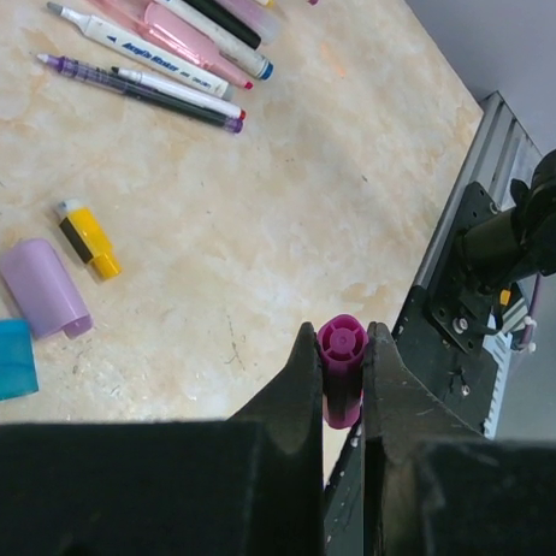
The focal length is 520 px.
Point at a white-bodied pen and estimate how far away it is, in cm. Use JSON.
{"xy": [154, 81], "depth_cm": 30.4}
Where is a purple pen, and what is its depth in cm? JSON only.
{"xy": [69, 67], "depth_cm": 27.1}
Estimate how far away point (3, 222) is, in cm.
23.1
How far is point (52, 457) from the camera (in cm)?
3.3
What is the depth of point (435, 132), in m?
0.54
